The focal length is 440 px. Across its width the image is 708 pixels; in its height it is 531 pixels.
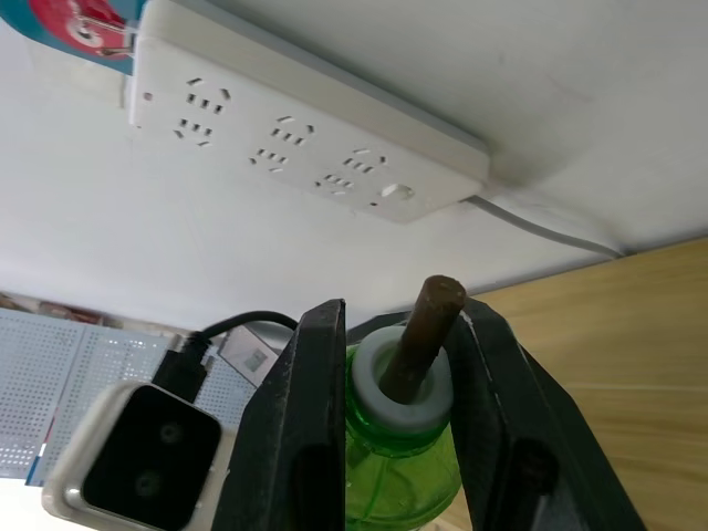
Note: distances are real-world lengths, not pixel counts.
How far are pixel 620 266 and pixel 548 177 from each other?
12.2 cm

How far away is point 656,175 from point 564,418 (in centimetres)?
25.0

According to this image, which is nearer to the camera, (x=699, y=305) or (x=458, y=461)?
(x=458, y=461)

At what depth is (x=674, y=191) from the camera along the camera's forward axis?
0.267 m

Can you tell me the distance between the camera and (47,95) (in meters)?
0.263

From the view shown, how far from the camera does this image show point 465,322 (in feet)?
0.269

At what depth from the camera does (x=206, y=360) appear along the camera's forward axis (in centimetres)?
19.0

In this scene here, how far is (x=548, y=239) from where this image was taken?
0.359 metres

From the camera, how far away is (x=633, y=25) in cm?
16.5

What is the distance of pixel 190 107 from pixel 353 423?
0.590ft

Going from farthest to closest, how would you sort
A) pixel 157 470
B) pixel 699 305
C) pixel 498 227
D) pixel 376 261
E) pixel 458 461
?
pixel 376 261
pixel 498 227
pixel 699 305
pixel 157 470
pixel 458 461

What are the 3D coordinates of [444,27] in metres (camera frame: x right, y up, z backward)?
(0.038, 0.099, -0.180)

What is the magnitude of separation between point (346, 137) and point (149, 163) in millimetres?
185

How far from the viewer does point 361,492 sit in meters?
0.082

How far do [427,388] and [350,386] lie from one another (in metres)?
0.015

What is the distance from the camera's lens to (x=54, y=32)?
7.37 inches

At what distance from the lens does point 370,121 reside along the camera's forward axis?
0.207 metres

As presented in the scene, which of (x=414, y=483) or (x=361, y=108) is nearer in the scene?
(x=414, y=483)

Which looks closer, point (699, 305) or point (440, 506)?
point (440, 506)

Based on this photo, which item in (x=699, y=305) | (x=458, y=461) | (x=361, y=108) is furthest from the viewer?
(x=699, y=305)

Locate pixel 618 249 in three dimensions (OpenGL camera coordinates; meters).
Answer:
(0.220, 0.011, -0.356)

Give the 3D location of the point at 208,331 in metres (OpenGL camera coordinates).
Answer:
(-0.067, -0.031, -0.198)

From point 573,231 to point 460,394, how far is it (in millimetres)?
307
